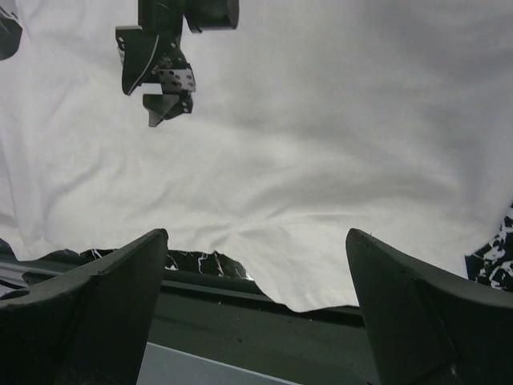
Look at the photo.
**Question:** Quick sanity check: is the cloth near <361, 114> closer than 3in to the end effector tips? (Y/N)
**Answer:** N

